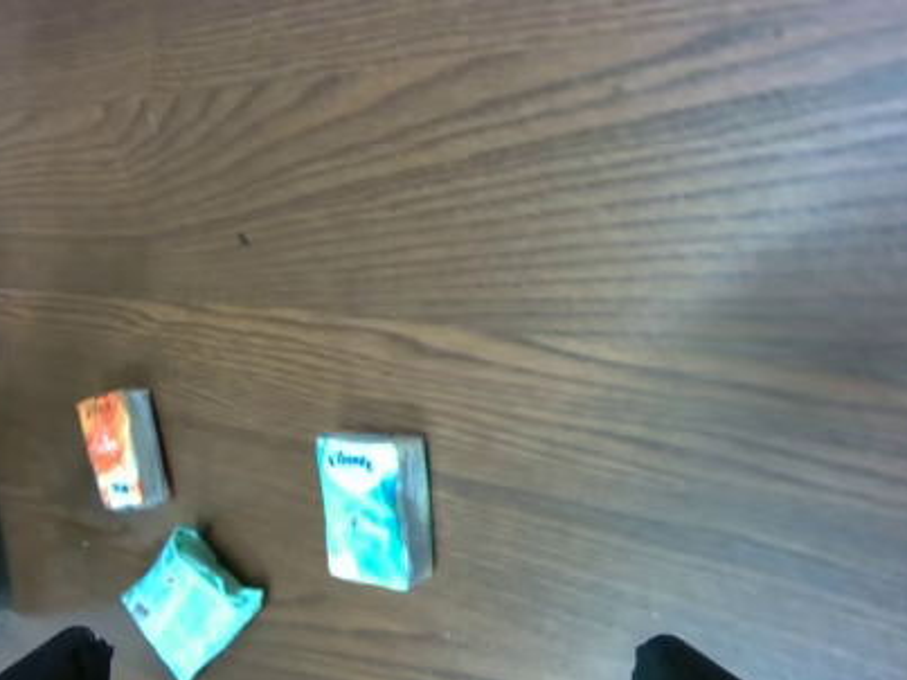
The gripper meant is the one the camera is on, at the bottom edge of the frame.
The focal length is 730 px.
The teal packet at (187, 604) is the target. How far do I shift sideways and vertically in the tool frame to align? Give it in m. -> 0.130 m left, then 0.236 m down
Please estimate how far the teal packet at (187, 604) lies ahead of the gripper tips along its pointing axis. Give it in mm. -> 293 mm
